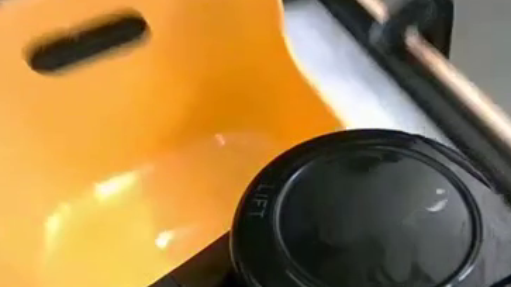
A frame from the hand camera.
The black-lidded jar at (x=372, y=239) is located 4cm from the end effector's fingertips.
